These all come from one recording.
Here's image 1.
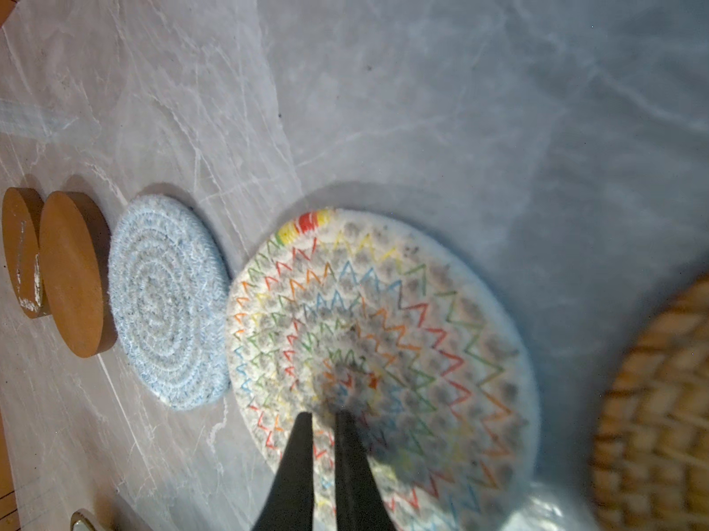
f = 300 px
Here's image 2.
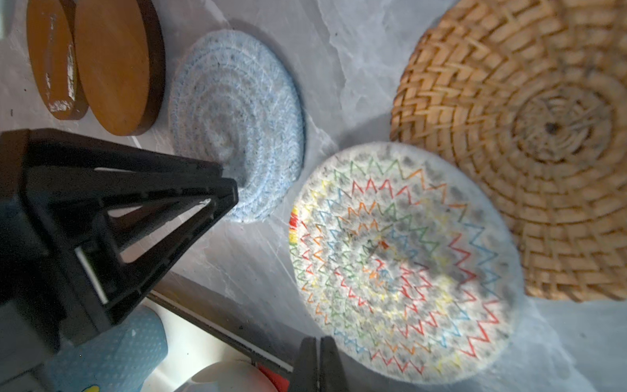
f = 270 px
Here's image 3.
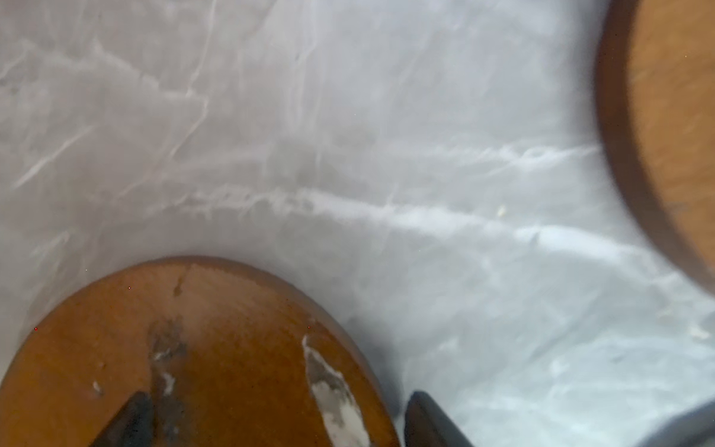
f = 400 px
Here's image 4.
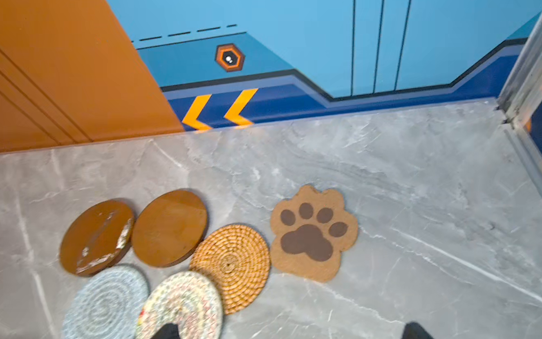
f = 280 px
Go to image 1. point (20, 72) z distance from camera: 218 millimeters
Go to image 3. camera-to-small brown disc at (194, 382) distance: 89 millimeters
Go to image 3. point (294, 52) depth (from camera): 101 millimeters
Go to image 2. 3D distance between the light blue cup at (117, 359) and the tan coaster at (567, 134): 303 millimeters
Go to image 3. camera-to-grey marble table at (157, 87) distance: 99 millimeters
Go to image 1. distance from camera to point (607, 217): 67 millimeters
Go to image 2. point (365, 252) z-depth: 123 millimeters
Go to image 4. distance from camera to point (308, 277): 328 millimeters
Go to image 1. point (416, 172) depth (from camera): 84 millimeters
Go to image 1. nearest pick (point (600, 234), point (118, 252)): point (600, 234)
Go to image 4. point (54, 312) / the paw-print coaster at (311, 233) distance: 348 millimeters
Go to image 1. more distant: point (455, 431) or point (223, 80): point (223, 80)
